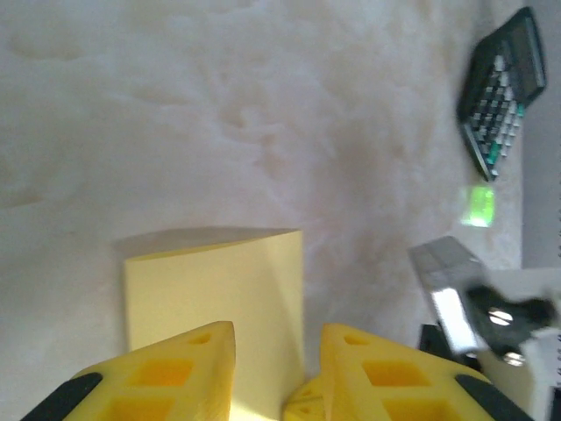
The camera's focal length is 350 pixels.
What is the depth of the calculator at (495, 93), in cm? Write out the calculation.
Actual size ≈ 15.0 cm
Edge pixels: (467, 147), (535, 21)
Size in the image = √((535 - 467)² + (147 - 21)²) = 143 px
Distance from the camera = focal length · actual size / size in the image = 350 · 15.0 / 143 = 36.7 cm
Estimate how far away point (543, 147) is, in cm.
55.8
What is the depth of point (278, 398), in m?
0.180
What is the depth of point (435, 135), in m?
0.302
